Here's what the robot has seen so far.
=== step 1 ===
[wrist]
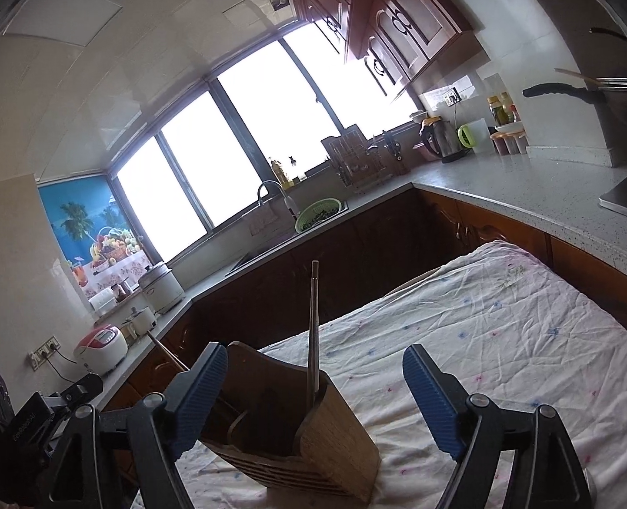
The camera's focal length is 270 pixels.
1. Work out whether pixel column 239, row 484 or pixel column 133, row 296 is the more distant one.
Pixel column 133, row 296.
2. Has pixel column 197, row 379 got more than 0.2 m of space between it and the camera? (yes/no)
No.
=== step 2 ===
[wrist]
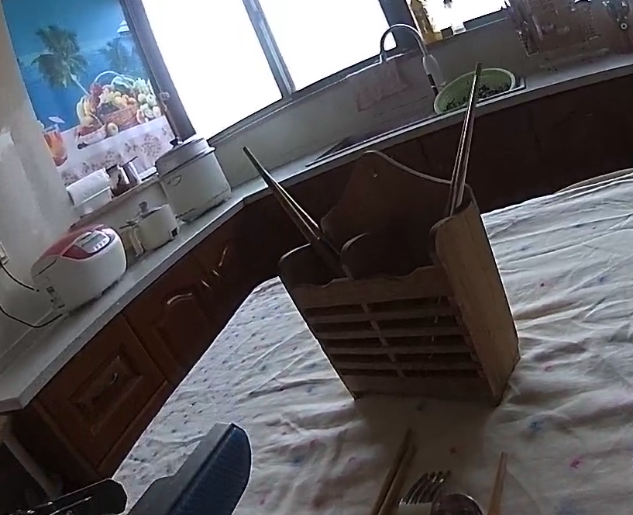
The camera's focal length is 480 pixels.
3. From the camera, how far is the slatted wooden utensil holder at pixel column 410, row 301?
0.31 m.
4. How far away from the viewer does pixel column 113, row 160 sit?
2.16 m.
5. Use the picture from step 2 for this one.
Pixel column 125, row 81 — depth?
2.31 m.
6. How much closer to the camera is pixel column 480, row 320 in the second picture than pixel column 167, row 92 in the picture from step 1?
1.35 m.
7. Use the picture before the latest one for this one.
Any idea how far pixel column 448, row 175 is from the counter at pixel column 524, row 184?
0.47 m.
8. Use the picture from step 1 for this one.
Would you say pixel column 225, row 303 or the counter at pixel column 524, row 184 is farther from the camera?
Pixel column 225, row 303.
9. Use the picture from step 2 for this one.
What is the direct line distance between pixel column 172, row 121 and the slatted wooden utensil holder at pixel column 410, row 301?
2.58 m.
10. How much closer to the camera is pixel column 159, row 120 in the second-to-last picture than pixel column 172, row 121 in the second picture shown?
0.71 m.
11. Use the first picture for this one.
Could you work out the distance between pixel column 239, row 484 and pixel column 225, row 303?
1.32 m.
